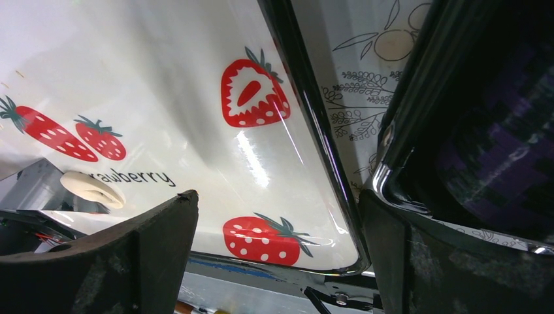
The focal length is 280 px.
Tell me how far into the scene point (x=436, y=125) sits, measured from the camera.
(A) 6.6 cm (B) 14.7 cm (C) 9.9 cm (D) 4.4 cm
(A) 6.6 cm
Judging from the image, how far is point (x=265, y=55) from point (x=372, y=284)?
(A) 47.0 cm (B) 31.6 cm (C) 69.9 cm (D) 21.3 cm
(D) 21.3 cm
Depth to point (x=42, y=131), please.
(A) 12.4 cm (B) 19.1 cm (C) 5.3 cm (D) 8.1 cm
(B) 19.1 cm
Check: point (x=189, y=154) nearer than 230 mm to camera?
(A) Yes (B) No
(A) Yes
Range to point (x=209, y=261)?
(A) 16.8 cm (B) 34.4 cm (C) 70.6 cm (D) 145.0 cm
(B) 34.4 cm
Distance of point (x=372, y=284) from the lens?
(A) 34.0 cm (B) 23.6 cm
(B) 23.6 cm
